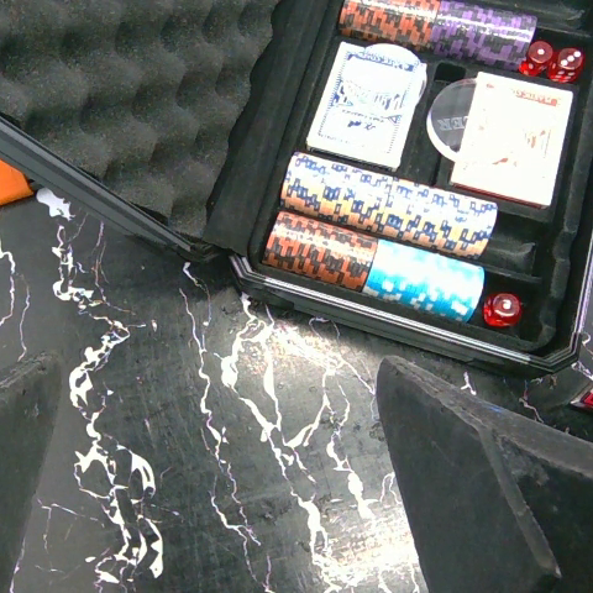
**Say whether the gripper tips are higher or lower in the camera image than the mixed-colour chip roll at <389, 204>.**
In the camera image, the gripper tips appear lower than the mixed-colour chip roll at <389, 204>.

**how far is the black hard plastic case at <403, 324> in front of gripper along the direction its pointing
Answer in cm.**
That'd be 11.5 cm.

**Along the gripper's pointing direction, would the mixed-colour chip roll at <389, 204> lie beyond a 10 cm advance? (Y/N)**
Y

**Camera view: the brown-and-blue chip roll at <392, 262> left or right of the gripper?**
Confirmed: right.

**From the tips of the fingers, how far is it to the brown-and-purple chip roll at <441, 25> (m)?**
Roughly 0.350 m.

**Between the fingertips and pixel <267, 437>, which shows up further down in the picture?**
Pixel <267, 437> is further down in the picture.

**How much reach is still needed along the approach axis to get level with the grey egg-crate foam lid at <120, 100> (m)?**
0.191 m forward.

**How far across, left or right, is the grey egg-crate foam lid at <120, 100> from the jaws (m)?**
It comes to 0.055 m left.

